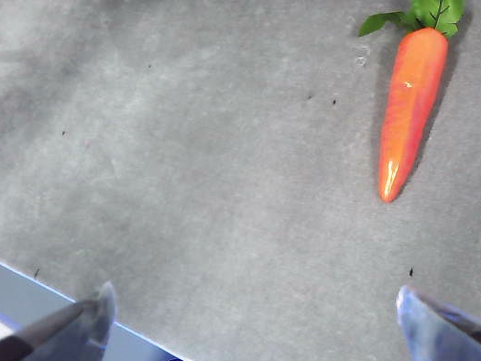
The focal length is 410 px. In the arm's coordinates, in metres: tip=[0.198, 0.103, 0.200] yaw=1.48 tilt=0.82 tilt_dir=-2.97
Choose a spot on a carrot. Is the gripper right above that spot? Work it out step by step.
Carrot: at (409, 109)
Spot straight below the gripper: (327, 354)
Offset right in the picture ≈ 0.077 m
Offset up in the picture ≈ 0.173 m
Picture right, in the arm's axes = (cos(yaw), sin(yaw)) = (cos(1.48), sin(1.48)) = (0.091, 0.996)
Picture up, in the arm's axes = (-sin(yaw), cos(yaw)) = (-0.996, 0.091)
Move = offset right × picture right + offset up × picture up = 0.077 × (0.091, 0.996) + 0.173 × (-0.996, 0.091) = (-0.165, 0.092) m
Target = tip + move = (0.198, 0.103) + (-0.165, 0.092) = (0.033, 0.195) m
Distance to move = √((-0.165)² + 0.092²) = 0.189 m
Lined up (within 0.02 m)? 0.189 ≥ 0.02, so no
